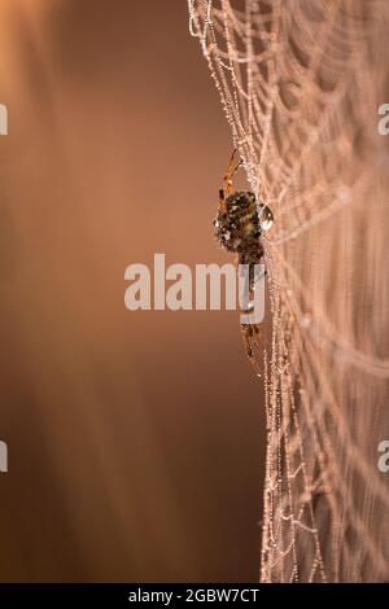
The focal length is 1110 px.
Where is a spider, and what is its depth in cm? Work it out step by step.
Location: (241, 237)
Edges: (234, 152), (257, 369)
Apparent size = sqrt((257 - 234)^2 + (369 - 152)^2) = 218 px
Real size: about 2.1 cm
Depth = focal length * real size / apparent size = 1110 * 2.1 / 218 = 10.7 cm
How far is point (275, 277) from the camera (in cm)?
11.0
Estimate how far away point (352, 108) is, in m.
0.10
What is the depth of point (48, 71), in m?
0.13
